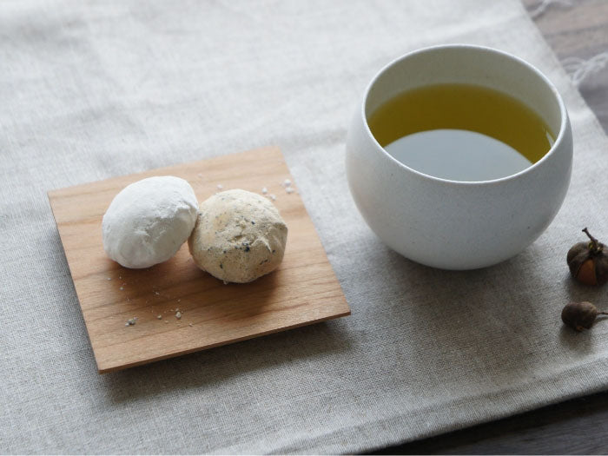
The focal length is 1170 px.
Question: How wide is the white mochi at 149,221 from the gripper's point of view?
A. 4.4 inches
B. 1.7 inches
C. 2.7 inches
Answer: B

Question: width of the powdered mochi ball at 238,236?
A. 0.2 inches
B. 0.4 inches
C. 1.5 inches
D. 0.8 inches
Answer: C

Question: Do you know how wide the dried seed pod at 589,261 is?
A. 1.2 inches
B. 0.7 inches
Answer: B

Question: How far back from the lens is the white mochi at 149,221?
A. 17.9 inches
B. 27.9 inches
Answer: A

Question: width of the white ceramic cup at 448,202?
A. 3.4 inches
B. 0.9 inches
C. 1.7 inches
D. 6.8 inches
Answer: A

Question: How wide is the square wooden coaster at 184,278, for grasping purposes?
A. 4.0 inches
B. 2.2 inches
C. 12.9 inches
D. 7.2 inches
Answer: A

